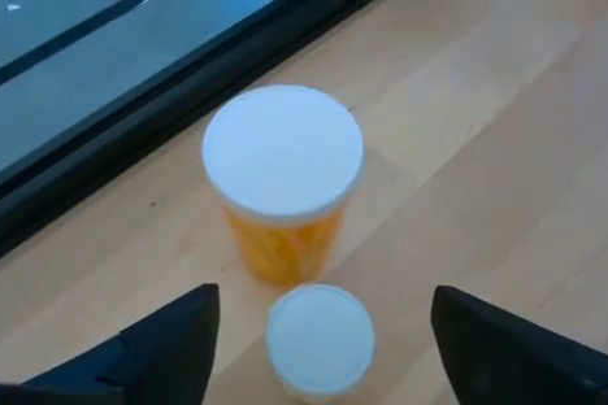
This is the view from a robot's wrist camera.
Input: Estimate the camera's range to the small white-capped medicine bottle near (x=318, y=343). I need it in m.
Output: Estimated at 0.100 m.
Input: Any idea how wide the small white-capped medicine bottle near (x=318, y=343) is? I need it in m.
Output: About 0.027 m.
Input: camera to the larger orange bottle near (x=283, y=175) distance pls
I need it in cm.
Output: Approximately 11.5 cm.
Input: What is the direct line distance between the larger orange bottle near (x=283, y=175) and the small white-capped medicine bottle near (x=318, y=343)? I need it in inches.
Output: Somewhere around 1.8 in.
